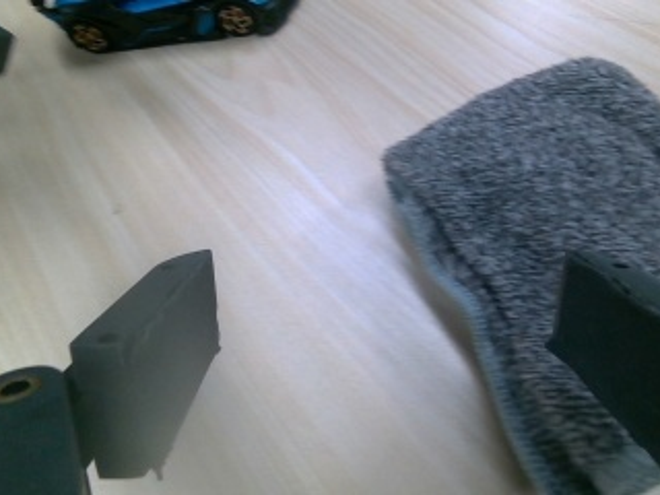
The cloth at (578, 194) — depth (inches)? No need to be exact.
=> The cloth at (578, 194) sits about 6 in away.
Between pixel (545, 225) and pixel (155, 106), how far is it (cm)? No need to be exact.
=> 21 cm or so.
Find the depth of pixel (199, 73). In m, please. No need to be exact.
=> Maybe 0.26 m.
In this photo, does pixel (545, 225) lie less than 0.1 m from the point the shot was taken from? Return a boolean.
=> false
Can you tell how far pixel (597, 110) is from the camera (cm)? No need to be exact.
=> I'd estimate 16 cm.
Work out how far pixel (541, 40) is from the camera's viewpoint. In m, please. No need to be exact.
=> Depth: 0.22 m.
